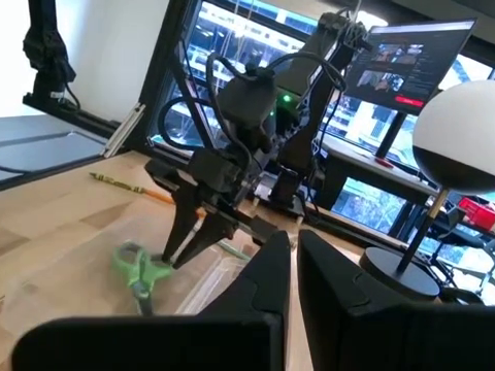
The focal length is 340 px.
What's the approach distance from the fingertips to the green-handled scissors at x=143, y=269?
That'd be 235 millimetres.
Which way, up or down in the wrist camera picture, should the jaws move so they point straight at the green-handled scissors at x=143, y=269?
In the picture, down.
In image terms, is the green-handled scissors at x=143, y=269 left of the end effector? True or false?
true
